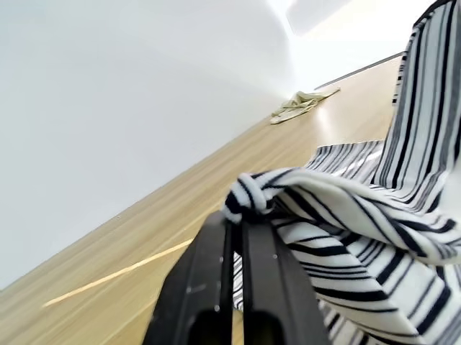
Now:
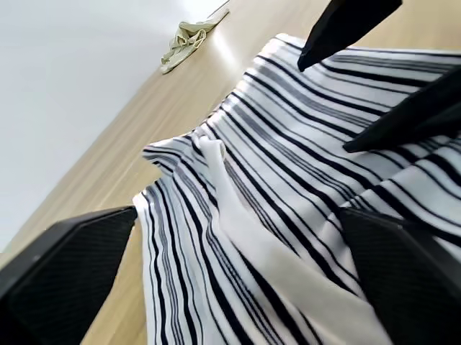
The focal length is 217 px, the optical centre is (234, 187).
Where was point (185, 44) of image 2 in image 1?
[297, 107]
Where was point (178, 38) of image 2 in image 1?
[293, 101]
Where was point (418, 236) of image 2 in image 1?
on the gripper
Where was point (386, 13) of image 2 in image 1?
out of view
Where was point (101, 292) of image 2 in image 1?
on the gripper
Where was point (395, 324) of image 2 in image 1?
on the gripper
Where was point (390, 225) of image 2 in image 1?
on the gripper
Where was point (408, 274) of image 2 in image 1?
on the gripper
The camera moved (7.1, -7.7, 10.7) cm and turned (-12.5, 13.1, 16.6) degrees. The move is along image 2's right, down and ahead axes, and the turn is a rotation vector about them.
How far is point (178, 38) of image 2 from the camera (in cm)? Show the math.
Match in image 1: (293, 101)
Lens distortion: small
With the camera's turn undone = (293, 101) rotated by (12.5, -13.1, -16.6) degrees = (210, 35)
Parallax in x = 210 − 178 = 32 px
Pixels from centre = 210 − 234 = -24 px
Depth = (focal length × move right − pixels from centre × move ahead) ÷ parallax = (217 × 7.1 − (-24) × 10.7) ÷ 32 = (1540.7 − (-256.8)) ÷ 32 = 1797.5 ÷ 32 = 56.2 cm
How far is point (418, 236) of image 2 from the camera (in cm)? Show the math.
Match in image 1: it moves with the camera, so can't triangulate
Depth by eye ≈ 5.9 cm
